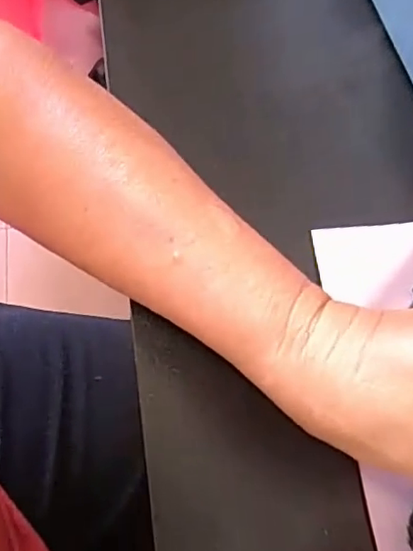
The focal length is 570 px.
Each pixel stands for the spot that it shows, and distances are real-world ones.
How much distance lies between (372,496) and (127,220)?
15.5 centimetres

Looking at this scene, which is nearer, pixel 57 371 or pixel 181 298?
pixel 181 298

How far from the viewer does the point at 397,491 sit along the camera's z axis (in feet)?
0.882

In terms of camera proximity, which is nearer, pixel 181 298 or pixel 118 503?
pixel 181 298

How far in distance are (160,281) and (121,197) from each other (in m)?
0.038

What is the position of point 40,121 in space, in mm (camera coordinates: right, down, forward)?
(-76, -70, 245)

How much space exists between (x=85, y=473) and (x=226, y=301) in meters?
0.213

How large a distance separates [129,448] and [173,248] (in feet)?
0.657

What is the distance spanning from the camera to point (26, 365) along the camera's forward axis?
38.8cm

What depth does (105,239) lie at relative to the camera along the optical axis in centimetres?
23.2

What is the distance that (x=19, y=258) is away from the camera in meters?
1.080

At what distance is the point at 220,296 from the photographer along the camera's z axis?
0.219 metres

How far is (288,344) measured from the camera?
0.212m

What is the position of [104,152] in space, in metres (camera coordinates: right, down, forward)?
(-0.045, -0.054, 0.239)

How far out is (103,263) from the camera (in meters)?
0.240

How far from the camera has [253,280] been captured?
221mm

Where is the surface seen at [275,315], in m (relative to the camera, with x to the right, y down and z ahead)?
(0.023, 0.013, 0.215)

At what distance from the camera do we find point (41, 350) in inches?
15.41

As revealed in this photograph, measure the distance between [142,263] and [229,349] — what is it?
0.155 feet

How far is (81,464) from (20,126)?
22.9 centimetres
